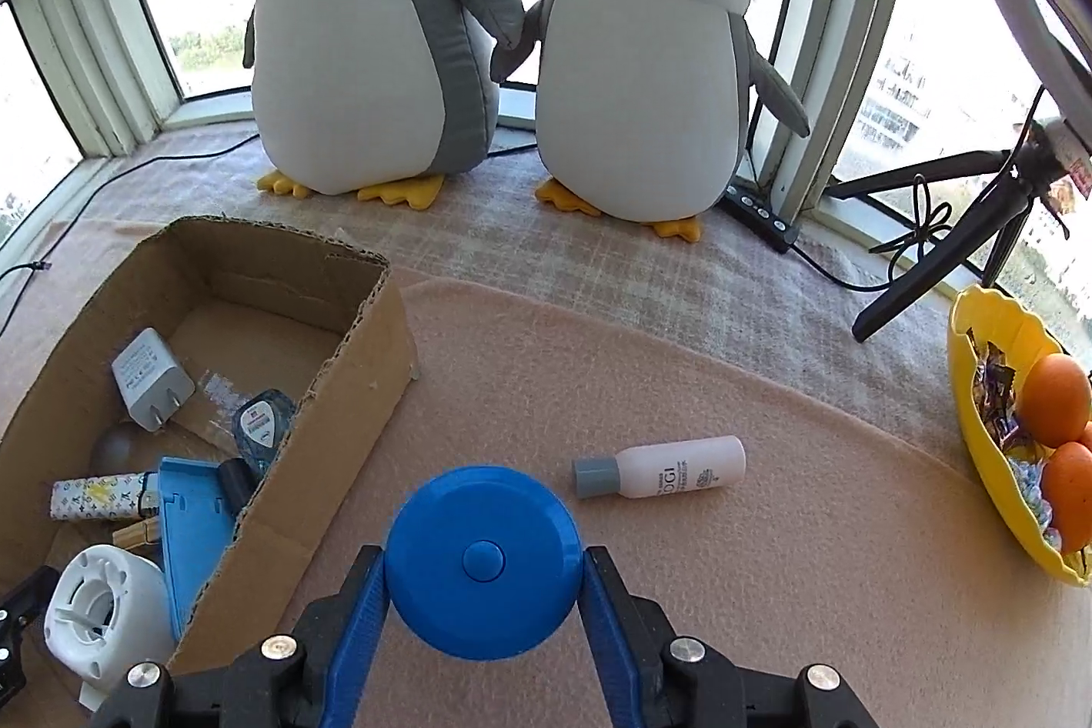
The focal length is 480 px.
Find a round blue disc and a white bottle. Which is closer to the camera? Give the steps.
Round blue disc: at (480, 516), depth ~ 11.2 cm
White bottle: at (665, 470), depth ~ 17.3 cm
Depths: 11.2 < 17.3
Closer to the camera: round blue disc
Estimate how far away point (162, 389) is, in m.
0.196
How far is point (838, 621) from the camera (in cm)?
15.4
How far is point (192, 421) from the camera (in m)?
0.209
